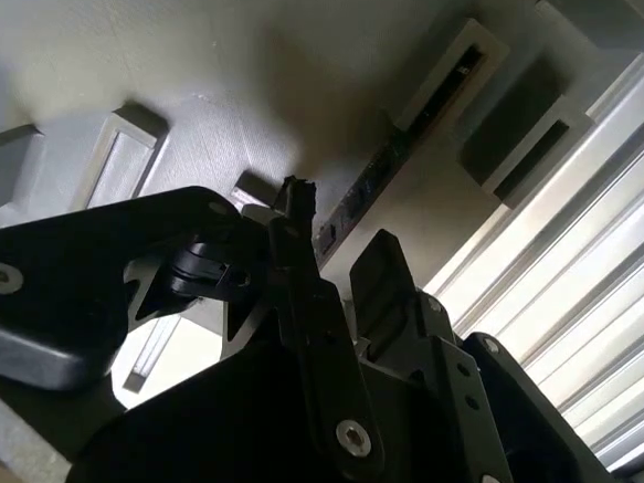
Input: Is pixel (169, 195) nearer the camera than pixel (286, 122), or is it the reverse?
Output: Pixel (169, 195).
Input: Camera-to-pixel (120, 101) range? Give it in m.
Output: 0.151 meters.
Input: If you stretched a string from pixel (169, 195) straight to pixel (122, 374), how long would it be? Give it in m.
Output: 0.155 meters.
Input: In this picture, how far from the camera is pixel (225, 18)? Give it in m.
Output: 0.139 meters.
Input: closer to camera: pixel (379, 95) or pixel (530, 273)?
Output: Pixel (379, 95).
